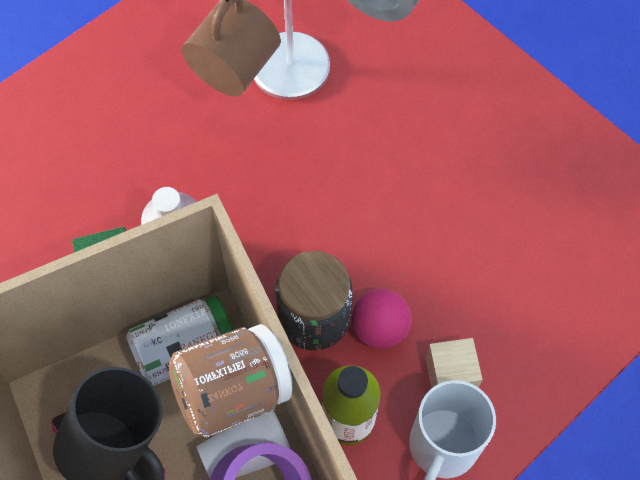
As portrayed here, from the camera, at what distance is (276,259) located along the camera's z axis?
1182 mm

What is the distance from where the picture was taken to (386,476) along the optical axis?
1.069m

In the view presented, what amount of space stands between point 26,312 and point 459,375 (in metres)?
0.472

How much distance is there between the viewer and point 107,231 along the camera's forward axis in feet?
3.780

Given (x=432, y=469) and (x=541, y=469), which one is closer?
(x=432, y=469)

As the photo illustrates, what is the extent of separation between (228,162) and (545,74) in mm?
448

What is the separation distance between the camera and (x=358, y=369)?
37.93 inches

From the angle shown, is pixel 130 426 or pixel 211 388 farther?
pixel 130 426

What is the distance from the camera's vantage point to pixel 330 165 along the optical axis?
1.238 meters

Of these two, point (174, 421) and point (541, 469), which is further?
point (541, 469)

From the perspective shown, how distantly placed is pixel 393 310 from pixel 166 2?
1.899ft

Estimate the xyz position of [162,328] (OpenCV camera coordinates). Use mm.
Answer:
(-176, 99, 1067)

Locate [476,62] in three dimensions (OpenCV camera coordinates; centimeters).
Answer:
(21.4, -24.3, 130.8)

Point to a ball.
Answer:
(381, 318)

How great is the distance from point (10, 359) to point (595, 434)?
3.960 feet

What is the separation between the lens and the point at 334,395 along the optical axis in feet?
3.218

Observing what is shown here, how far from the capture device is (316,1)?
4.434ft

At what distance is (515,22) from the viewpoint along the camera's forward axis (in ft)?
7.449
